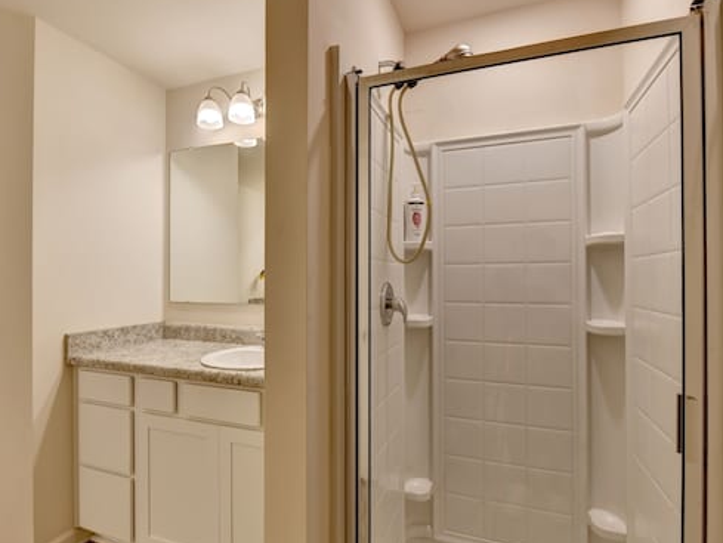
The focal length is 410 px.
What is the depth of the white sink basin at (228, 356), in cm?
197.5
